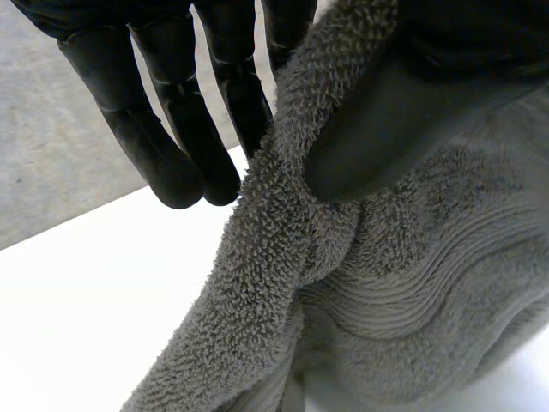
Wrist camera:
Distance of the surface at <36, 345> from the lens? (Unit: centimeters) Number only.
36.2

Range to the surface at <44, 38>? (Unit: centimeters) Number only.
54.5

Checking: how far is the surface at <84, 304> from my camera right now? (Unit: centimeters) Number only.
40.6

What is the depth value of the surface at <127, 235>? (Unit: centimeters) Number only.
52.8

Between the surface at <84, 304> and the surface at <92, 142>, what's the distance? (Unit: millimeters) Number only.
344

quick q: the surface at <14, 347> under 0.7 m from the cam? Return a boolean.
True

